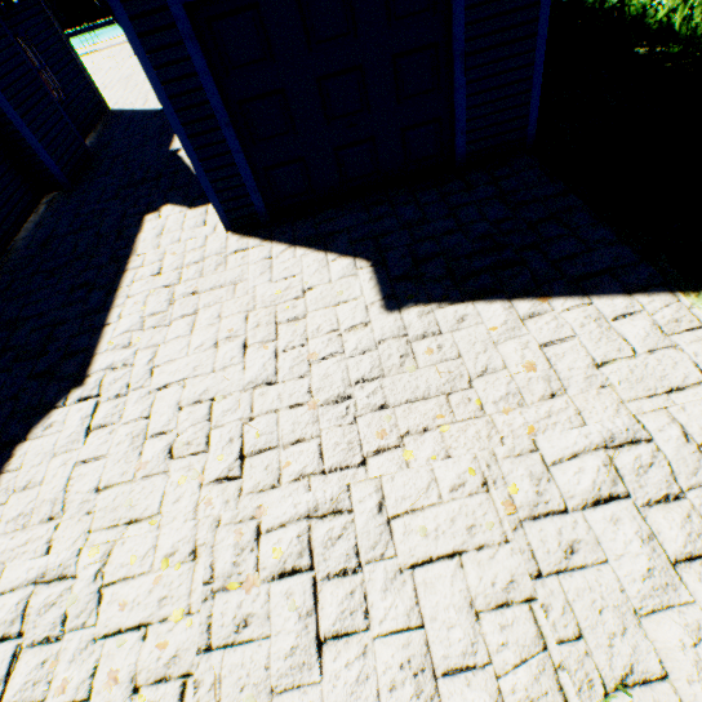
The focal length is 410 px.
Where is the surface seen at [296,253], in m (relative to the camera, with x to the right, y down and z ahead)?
(-0.81, -1.44, 6.21)

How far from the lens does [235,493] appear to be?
12.5 ft

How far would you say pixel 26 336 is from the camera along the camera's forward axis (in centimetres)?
633

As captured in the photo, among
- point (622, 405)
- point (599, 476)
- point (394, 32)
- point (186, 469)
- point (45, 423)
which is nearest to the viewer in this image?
point (599, 476)

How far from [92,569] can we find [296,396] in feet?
7.76

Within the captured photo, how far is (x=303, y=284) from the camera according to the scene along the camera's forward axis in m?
5.67

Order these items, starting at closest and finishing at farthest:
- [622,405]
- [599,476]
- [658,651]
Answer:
[658,651] → [599,476] → [622,405]

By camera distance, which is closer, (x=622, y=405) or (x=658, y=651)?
(x=658, y=651)

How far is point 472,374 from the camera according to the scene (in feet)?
13.5

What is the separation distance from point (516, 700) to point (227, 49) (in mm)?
7097

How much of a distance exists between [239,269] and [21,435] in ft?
11.3

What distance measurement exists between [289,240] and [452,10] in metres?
3.61

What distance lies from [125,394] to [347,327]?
9.18 feet

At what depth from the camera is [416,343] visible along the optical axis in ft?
14.9

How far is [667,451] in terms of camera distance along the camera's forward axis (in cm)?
322

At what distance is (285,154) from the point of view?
20.8 feet

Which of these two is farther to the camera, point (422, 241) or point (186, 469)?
point (422, 241)

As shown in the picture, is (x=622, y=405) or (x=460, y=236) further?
(x=460, y=236)

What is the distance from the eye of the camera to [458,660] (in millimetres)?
2656

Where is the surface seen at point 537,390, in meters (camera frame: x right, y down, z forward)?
(1.75, 0.37, 3.83)

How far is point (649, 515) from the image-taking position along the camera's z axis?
9.71 ft

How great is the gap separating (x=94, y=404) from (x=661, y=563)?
574cm

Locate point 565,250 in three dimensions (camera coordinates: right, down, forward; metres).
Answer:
(2.60, -1.20, 4.98)
